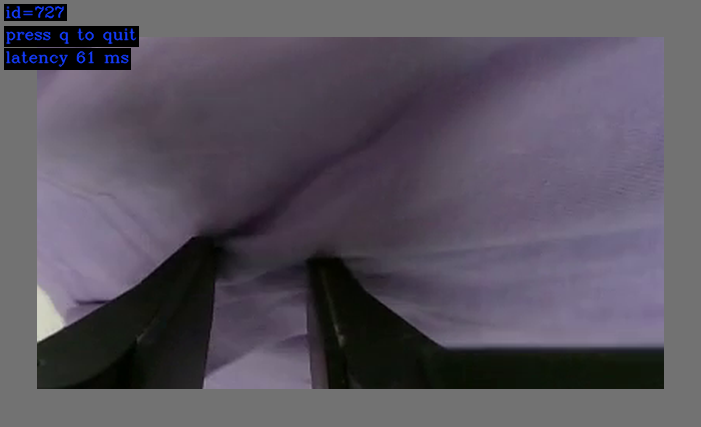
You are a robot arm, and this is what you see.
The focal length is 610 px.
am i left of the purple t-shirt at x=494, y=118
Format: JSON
{"estimate": true}

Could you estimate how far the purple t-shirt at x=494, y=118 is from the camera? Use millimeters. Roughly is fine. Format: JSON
{"estimate_mm": 98}

